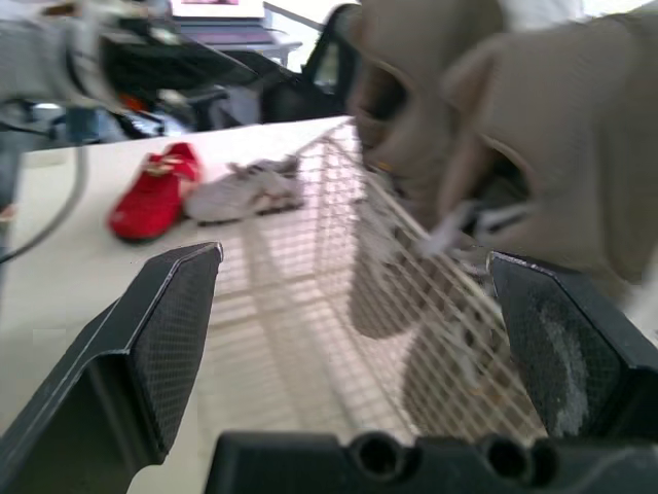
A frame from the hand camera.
Measured across, the small white shoe located at (265,187) comes to 0.066 metres.
Tip to tip, the small white shoe located at (265,187) measures about 0.145 metres.
